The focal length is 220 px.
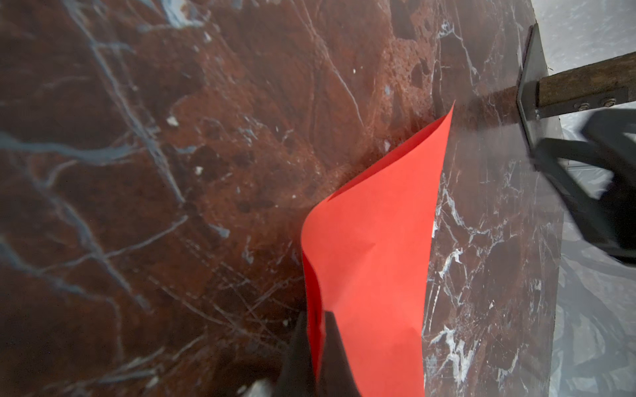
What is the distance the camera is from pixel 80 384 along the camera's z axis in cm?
5.8

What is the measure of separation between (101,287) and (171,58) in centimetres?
6.5

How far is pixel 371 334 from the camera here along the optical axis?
0.12 m

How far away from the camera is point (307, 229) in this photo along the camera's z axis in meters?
0.10

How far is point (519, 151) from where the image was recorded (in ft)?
0.97

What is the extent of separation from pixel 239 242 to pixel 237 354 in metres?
0.04

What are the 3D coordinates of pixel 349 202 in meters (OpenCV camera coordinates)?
(0.016, 0.003, 0.109)

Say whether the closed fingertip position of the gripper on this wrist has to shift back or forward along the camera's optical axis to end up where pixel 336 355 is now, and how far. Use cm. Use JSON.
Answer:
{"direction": "back", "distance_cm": 2.5}

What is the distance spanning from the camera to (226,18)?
78mm

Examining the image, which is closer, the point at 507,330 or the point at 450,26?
the point at 450,26

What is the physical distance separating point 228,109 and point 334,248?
0.229ft

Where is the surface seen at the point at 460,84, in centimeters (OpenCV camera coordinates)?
(12.1, -8.9, 18.8)

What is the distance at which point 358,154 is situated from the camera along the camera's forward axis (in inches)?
4.64

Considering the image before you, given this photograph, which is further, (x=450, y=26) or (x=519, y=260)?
(x=519, y=260)

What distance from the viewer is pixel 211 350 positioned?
77mm

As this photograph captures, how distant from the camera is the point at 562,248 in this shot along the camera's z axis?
1.790ft

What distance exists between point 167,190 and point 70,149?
0.02 meters

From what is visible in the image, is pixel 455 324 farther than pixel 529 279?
No

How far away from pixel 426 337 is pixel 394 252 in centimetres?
8.0

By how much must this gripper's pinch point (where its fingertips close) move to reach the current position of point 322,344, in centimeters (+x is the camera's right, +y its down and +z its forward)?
(0.2, -0.4, -2.0)

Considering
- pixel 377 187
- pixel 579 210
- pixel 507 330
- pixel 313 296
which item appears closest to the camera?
pixel 313 296

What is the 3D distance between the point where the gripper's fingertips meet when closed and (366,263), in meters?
0.04

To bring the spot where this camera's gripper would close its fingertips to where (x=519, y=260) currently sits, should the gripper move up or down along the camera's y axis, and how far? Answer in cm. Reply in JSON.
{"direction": "down", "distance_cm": 3.1}

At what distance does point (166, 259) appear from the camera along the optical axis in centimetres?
6.9

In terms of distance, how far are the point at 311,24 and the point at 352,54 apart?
0.03m

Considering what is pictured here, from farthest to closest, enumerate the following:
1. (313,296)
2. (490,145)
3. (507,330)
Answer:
1. (507,330)
2. (490,145)
3. (313,296)

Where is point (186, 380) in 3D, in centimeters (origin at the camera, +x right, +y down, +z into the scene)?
(-4.2, 5.6, 7.2)
